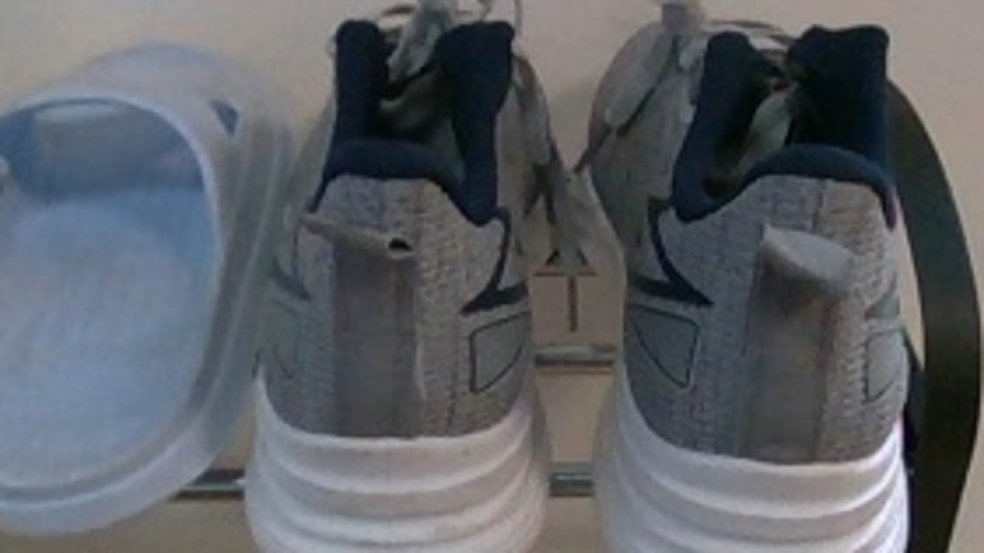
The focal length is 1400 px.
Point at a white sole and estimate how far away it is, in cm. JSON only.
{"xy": [712, 530], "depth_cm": 32.7}
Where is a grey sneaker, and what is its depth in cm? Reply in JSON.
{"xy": [751, 432], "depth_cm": 31.9}
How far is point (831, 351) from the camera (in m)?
0.314
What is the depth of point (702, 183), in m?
0.318
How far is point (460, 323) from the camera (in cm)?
33.2
